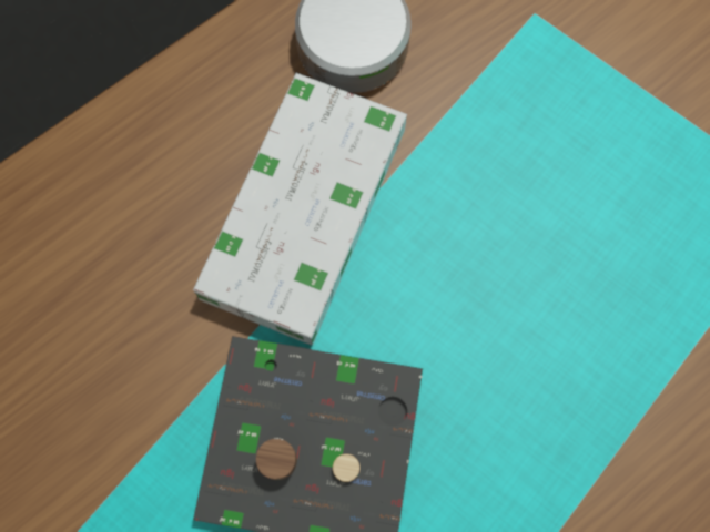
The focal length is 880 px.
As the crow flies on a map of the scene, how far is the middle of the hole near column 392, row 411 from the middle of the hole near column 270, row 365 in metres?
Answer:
approx. 0.087 meters
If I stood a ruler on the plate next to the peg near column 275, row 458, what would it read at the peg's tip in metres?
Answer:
approx. 0.019 meters
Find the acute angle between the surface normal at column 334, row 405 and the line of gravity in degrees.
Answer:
approx. 0°
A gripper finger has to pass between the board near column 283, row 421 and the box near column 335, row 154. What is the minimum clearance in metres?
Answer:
approx. 0.005 meters
